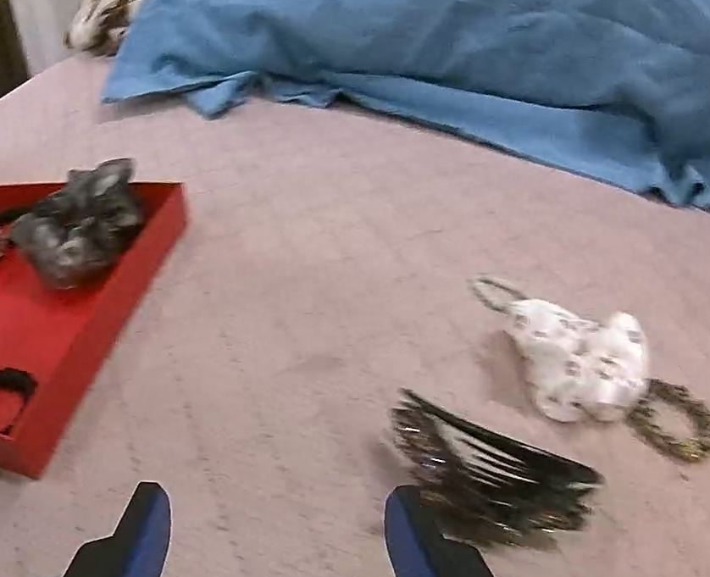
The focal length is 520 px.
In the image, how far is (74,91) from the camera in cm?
63.3

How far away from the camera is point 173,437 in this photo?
0.238m

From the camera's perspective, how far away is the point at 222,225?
38.3cm

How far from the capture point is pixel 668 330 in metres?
0.325

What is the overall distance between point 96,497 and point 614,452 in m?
0.268

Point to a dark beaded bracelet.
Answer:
(675, 424)

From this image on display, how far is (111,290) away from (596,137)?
50.2cm

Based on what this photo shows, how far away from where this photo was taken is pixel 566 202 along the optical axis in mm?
441

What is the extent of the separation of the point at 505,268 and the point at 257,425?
0.688 feet

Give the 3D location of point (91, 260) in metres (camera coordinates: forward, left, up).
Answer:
(0.296, 0.163, 0.021)

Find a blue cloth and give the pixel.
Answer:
(497,4)

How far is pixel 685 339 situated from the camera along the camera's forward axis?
319 millimetres

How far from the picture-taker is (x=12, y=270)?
12.89 inches

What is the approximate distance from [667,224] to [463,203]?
211mm

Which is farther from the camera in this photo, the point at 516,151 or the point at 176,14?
the point at 176,14

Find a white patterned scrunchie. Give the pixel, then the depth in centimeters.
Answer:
(582, 360), 25.0 centimeters

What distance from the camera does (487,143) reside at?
0.521 metres

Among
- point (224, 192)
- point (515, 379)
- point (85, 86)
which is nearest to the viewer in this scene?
point (515, 379)

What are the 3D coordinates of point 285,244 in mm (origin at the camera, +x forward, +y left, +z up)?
(367, 49, 32)

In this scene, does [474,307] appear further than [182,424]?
Yes

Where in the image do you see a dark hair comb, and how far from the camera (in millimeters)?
[497, 479], 203 millimeters
